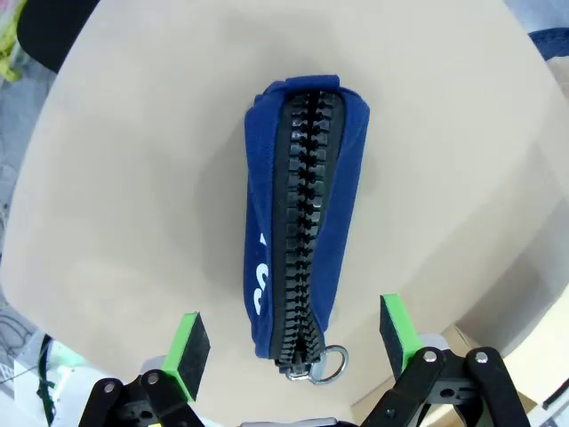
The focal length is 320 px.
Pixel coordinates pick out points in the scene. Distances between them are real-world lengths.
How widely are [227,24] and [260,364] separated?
0.34m

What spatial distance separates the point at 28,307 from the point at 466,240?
19.99 inches

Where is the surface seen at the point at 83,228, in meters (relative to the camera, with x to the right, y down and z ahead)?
(-0.190, 0.009, 0.264)

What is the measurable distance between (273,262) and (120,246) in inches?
7.01

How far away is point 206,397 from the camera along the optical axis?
0.36 metres

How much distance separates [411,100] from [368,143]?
0.05m

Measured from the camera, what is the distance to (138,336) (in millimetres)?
317

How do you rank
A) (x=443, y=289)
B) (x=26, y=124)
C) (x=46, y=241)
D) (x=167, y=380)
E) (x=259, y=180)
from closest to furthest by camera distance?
(x=167, y=380)
(x=259, y=180)
(x=46, y=241)
(x=443, y=289)
(x=26, y=124)

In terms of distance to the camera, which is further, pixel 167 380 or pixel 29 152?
pixel 29 152

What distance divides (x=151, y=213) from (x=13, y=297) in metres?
0.24

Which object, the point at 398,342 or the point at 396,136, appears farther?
the point at 396,136

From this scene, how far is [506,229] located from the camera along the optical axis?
294 mm

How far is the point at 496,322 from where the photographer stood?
34.8 centimetres

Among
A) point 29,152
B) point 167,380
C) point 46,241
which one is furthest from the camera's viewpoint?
point 46,241

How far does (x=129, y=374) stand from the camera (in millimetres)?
341

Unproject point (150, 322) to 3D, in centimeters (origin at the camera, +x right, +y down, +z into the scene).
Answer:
(-14.1, 11.0, 30.9)

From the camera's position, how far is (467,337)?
1.074 feet

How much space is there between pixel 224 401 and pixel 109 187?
0.973ft

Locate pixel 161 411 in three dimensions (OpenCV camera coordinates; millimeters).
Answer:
(-35, 55, 77)

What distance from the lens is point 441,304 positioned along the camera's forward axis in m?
0.32

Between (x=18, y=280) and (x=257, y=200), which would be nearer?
(x=257, y=200)

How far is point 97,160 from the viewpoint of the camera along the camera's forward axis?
241 mm

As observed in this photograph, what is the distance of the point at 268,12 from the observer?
0.682ft
